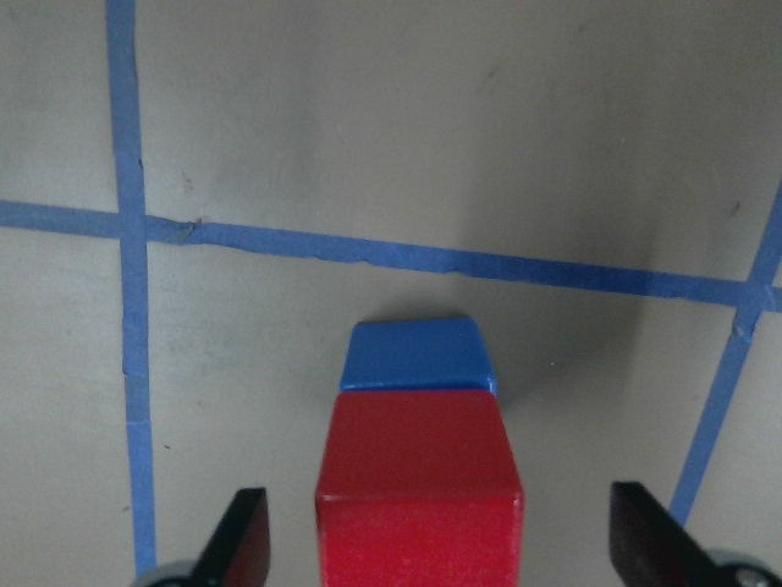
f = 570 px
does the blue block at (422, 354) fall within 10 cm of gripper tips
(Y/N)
Y
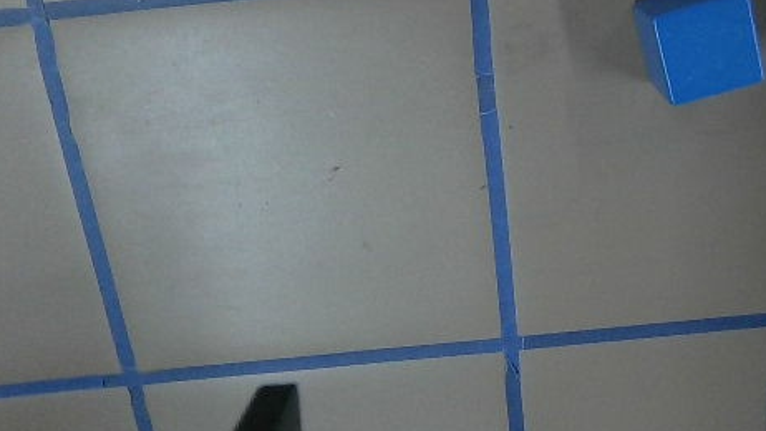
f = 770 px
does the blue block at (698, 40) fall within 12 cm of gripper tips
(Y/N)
N
